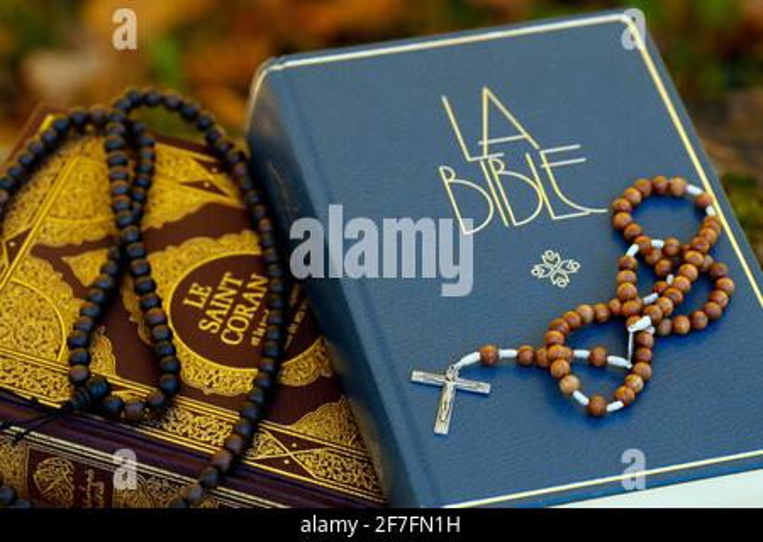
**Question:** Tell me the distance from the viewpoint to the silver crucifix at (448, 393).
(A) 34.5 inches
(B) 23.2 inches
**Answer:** (B)

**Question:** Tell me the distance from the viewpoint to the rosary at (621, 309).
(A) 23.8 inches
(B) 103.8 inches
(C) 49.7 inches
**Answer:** (A)

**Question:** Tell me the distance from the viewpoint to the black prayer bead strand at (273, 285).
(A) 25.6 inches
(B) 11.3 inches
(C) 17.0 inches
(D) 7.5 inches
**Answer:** (A)

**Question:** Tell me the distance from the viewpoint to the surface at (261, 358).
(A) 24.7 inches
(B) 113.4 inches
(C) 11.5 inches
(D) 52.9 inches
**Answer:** (A)

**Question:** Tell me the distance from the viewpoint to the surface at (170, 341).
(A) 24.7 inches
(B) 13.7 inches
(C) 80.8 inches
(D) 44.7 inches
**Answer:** (A)

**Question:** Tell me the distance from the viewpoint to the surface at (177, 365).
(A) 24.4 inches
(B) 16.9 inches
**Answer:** (A)

